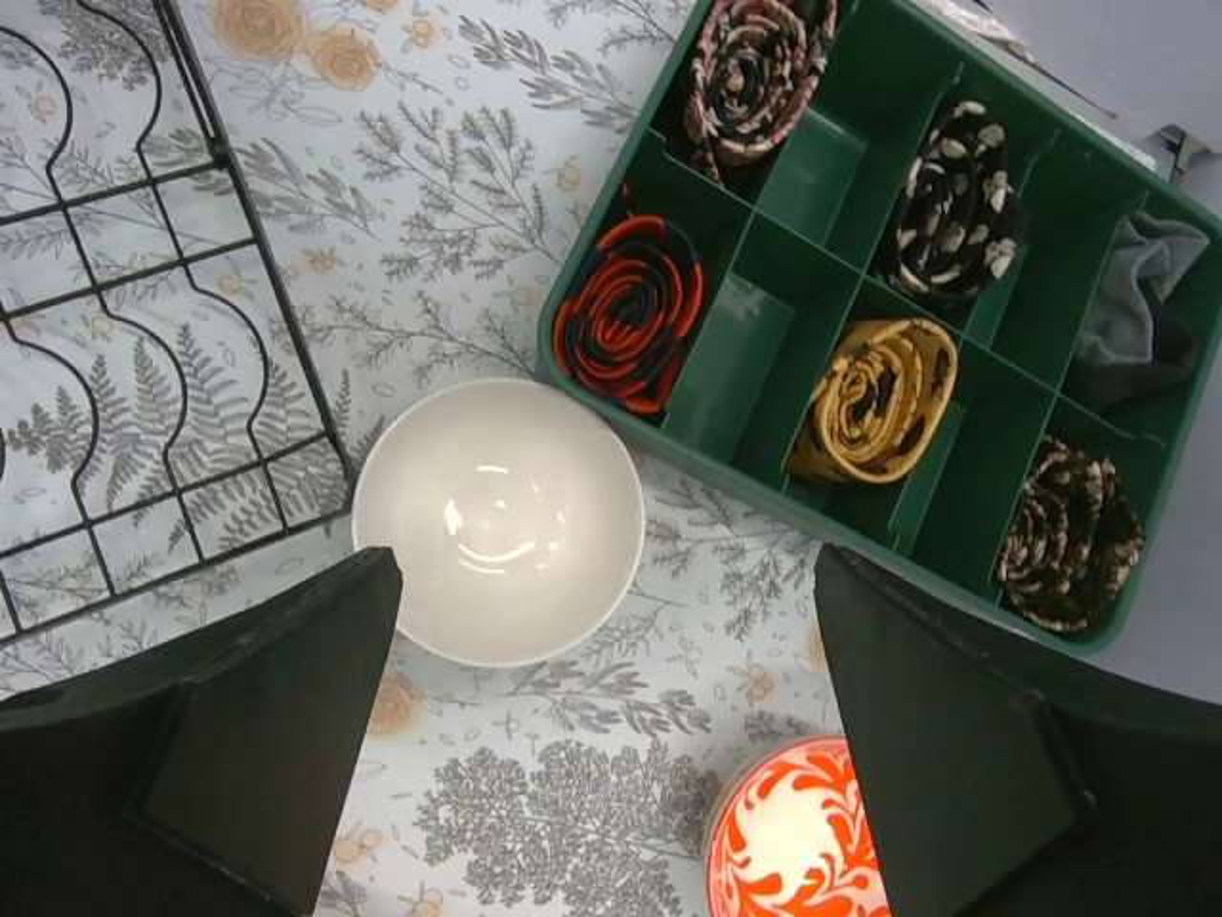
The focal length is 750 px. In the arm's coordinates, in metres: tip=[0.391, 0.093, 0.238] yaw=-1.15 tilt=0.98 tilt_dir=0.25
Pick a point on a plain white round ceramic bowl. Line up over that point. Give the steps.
Plain white round ceramic bowl: at (499, 520)
Where the gripper would land: (503, 544)
Gap right in the picture ~ -0.003 m
Gap up in the picture ~ 0.011 m
Picture right, in the arm's axes = (cos(yaw), sin(yaw)) = (cos(-1.15), sin(-1.15)) = (0.408, -0.913)
Picture up, in the arm's axes = (-sin(yaw), cos(yaw)) = (0.913, 0.408)
Move = gap right * picture right + gap up * picture up = -0.003 * (0.408, -0.913) + 0.011 * (0.913, 0.408) = (0.009, 0.007) m
Target = tip + move = (0.391, 0.093) + (0.009, 0.007) = (0.400, 0.100) m
Distance to move = sqrt(0.009**2 + 0.007**2) = 0.011 m
Lined up to begin with (within 0.02 m)? 0.011 < 0.02, so yes
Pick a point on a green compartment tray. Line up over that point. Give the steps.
Green compartment tray: at (737, 363)
Where the gripper would land: (503, 544)
Gap right in the picture ~ 0.121 m
Gap up in the picture ~ 0.094 m
Picture right, in the arm's axes = (cos(yaw), sin(yaw)) = (cos(-1.15), sin(-1.15)) = (0.408, -0.913)
Picture up, in the arm's axes = (-sin(yaw), cos(yaw)) = (0.913, 0.408)
Move = gap right * picture right + gap up * picture up = 0.121 * (0.408, -0.913) + 0.094 * (0.913, 0.408) = (0.135, -0.072) m
Target = tip + move = (0.391, 0.093) + (0.135, -0.072) = (0.526, 0.021) m
Distance to move = sqrt(0.135**2 + (-0.072)**2) = 0.153 m
Lined up to begin with (within 0.02 m)? 0.153 >= 0.02, so no
